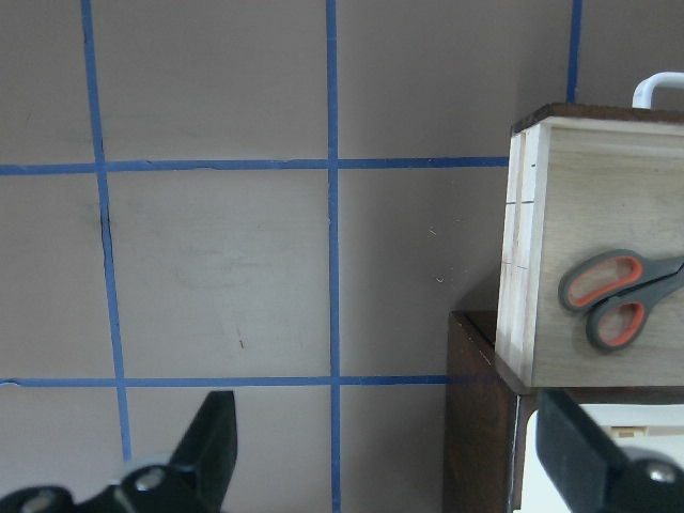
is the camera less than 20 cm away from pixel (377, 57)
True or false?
False
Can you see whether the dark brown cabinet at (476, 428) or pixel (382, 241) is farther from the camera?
Of the dark brown cabinet at (476, 428) and pixel (382, 241), the more remote from the camera is pixel (382, 241).
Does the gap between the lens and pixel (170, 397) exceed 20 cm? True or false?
True
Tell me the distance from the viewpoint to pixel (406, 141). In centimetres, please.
Looking through the camera, pixel (406, 141) is about 51.2 cm away.
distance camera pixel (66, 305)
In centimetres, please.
Pixel (66, 305) appears at a camera distance of 53.6 cm.
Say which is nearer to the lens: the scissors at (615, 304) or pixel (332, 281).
Checking the scissors at (615, 304) against pixel (332, 281), the one with less depth is the scissors at (615, 304).
